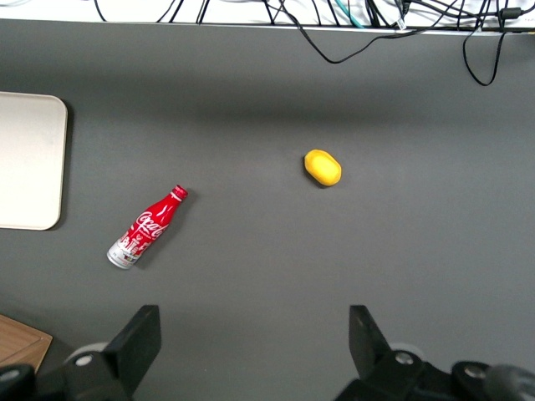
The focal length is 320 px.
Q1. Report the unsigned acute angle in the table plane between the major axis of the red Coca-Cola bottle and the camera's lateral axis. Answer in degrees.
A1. 48 degrees

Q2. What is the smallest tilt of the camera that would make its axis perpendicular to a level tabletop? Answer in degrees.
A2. 2 degrees

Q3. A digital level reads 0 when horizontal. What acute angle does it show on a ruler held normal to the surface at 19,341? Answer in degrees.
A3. 2 degrees

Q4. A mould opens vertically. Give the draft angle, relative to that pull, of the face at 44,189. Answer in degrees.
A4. 90 degrees

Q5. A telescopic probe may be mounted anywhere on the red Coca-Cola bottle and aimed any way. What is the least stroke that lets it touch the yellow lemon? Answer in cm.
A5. 24 cm

